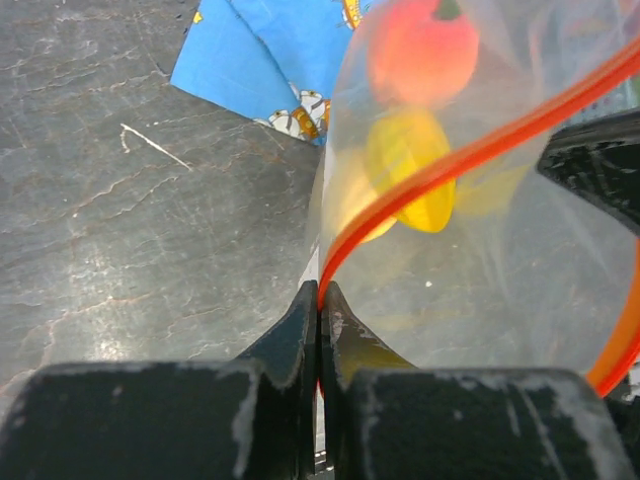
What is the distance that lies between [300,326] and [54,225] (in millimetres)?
313

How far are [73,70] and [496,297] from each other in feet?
1.607

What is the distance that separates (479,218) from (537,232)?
0.092 m

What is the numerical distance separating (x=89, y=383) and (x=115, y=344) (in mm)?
353

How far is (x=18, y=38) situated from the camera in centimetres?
31.8

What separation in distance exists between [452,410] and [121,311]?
363 millimetres

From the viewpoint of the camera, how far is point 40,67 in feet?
1.058

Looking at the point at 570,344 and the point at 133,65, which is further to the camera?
the point at 570,344

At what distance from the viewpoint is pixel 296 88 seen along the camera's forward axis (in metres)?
0.384

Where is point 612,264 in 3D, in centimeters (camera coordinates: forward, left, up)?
(53.7, -40.6, -3.5)

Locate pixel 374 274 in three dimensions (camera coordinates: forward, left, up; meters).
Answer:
(0.418, -0.057, -0.037)

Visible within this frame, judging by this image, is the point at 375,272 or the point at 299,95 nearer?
the point at 299,95

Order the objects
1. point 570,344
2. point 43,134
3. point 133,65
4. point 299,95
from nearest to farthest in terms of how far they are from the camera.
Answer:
point 43,134 < point 133,65 < point 299,95 < point 570,344

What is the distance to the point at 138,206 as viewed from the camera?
0.346 m

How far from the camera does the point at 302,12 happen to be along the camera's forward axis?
386 millimetres

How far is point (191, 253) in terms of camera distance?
1.181 feet

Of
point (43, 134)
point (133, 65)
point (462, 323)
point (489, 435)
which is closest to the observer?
point (489, 435)

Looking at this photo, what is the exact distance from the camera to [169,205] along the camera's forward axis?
0.354 metres

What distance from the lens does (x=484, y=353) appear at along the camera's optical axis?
46.4cm

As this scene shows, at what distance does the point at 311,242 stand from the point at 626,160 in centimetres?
30.5

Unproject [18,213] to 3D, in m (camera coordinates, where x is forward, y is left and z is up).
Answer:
(0.318, 0.242, 0.022)

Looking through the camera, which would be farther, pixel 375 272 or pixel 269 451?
pixel 375 272

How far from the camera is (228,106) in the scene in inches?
14.49
